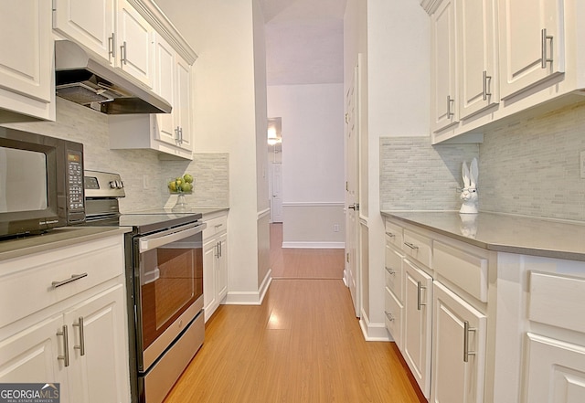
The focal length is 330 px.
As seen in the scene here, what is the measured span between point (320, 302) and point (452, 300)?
1.99m

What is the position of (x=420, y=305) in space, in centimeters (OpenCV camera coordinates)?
(59, 48, 152)

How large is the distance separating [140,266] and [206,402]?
77cm

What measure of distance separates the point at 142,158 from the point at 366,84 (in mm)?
1862

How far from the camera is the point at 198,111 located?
3.06 metres

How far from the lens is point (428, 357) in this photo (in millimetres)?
1428

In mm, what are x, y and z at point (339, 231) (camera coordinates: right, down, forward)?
(853, 547, 6023)

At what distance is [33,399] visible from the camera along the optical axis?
3.10ft

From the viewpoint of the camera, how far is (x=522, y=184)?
178 centimetres

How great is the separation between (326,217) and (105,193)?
440cm

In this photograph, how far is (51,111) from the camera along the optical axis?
133 cm

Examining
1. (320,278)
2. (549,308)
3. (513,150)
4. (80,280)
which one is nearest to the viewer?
(549,308)

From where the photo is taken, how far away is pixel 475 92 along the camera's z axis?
1650mm

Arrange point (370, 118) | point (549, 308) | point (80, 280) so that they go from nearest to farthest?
point (549, 308) → point (80, 280) → point (370, 118)

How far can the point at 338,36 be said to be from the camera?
4184 millimetres

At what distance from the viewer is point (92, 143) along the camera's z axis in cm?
214

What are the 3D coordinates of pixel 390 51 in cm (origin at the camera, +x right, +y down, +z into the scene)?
(66, -100, 223)

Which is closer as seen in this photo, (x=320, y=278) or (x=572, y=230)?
(x=572, y=230)

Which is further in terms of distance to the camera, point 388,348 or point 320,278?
point 320,278

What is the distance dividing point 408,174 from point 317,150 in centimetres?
386

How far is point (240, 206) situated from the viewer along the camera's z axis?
3076 mm

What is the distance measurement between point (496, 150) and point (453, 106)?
16.3 inches

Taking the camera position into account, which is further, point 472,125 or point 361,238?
point 361,238
